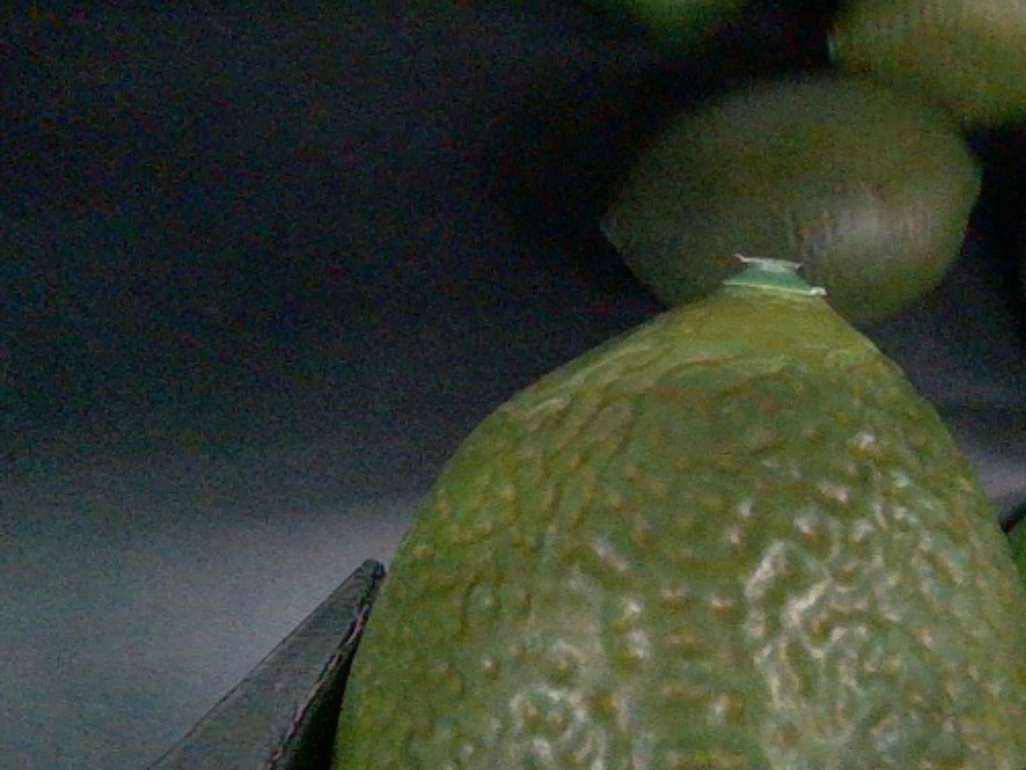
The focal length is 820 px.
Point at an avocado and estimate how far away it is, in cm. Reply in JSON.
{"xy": [697, 523], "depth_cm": 5.9}
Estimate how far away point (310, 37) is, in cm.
24.7
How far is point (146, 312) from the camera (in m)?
0.24
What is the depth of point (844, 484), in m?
0.06
